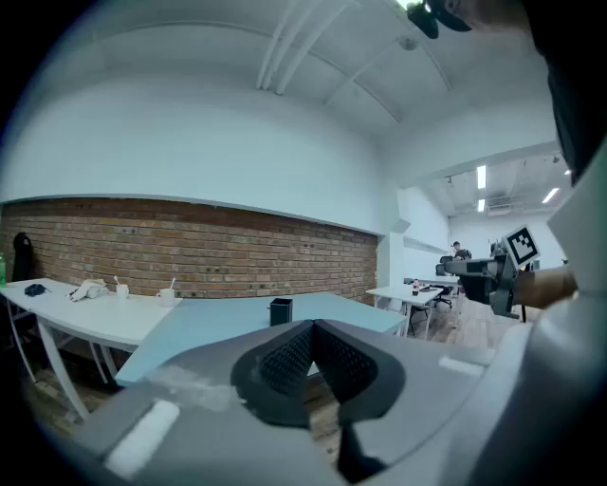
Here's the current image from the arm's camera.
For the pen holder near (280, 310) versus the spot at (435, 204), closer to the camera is the pen holder near (280, 310).
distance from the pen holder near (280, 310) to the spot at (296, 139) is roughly 4.2 feet
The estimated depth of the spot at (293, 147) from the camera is 3.5 feet.
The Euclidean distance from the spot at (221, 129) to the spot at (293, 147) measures 1.9 feet.
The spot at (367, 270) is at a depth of 5.1 feet.
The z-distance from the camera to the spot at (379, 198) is 5.1 feet.
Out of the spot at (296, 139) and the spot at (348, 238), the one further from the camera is the spot at (348, 238).
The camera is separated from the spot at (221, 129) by 2.6 feet.
